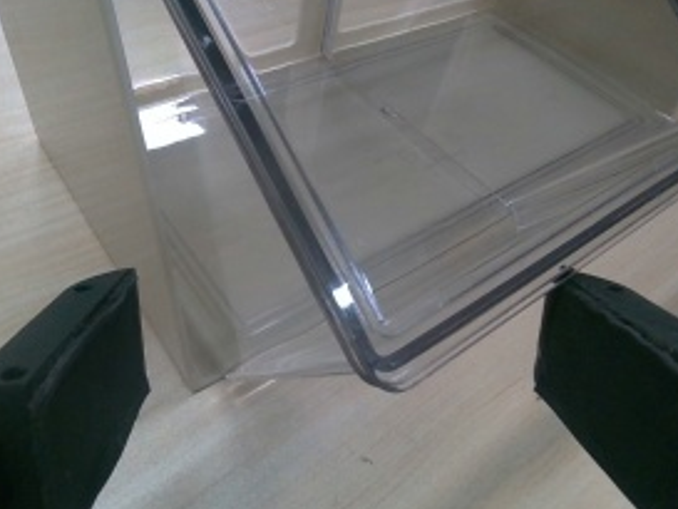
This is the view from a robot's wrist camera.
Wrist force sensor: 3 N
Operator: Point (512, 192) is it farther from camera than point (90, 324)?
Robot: Yes
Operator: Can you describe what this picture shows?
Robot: A clear plastic container with nothing visible inside sits on a pale wood-grain surface, with two dark gripper fingers at the left and right edges.
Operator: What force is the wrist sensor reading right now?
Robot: 3 N
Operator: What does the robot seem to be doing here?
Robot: It seems to be reaching toward the rim of a clear plastic container, though the exact task isn't clear.
